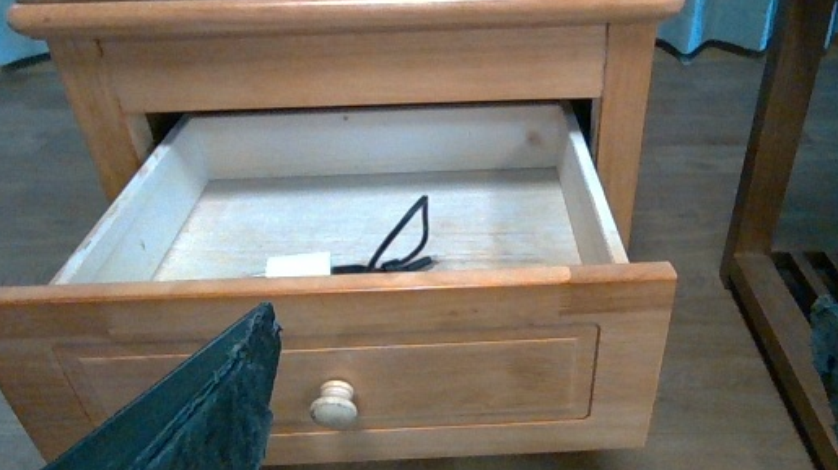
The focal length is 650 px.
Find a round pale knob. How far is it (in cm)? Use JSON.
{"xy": [334, 410], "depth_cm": 34.0}
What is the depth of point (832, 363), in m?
0.088
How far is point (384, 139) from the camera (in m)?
0.574
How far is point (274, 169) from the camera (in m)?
0.588
